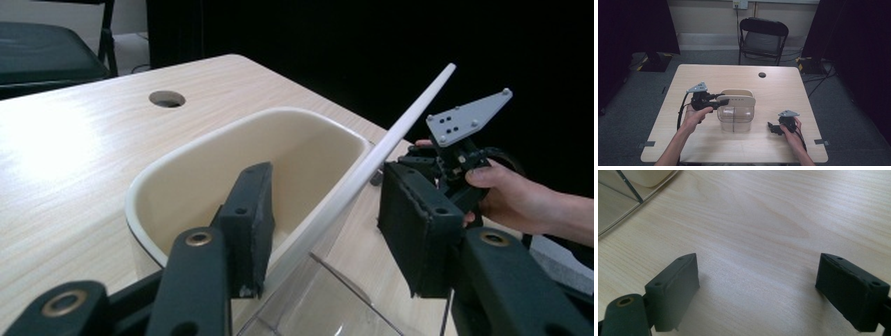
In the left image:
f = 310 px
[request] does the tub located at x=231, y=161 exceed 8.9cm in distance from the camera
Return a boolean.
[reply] true
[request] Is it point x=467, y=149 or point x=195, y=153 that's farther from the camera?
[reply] point x=467, y=149
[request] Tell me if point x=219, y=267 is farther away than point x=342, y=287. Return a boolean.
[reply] false
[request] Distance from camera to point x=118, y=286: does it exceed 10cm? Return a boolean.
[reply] true
